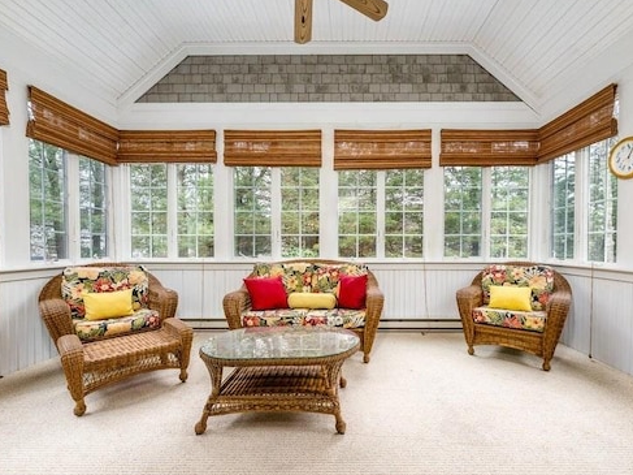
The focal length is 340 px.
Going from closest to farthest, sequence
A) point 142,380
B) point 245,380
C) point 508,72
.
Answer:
1. point 245,380
2. point 142,380
3. point 508,72

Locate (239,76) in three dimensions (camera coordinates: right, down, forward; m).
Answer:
(-0.94, -2.04, 4.56)

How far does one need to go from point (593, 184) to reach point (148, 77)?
17.4 feet

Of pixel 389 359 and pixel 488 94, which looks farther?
pixel 488 94

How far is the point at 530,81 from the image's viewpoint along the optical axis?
12.9 feet

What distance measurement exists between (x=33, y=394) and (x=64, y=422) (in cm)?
68

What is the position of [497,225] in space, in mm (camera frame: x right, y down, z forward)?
(2367, -149, 4256)

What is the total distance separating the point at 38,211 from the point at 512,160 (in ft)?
17.2

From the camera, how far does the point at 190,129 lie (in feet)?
15.1

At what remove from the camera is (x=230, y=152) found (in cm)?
452

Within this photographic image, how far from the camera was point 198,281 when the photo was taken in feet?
14.9

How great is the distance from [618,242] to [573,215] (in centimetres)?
75

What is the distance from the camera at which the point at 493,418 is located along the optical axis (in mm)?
2070

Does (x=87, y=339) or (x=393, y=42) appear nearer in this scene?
(x=87, y=339)

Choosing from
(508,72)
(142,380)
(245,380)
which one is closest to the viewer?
(245,380)

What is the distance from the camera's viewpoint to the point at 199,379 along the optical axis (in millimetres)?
2905

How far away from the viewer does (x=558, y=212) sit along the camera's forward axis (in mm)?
3880

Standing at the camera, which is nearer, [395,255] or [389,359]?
[389,359]

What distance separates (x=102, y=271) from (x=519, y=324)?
3.99 meters

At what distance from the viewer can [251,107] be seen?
178 inches

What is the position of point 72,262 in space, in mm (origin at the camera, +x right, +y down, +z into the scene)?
(-2591, 277, 3941)

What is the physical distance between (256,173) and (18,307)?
8.90 feet

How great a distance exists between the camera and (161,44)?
14.3 feet
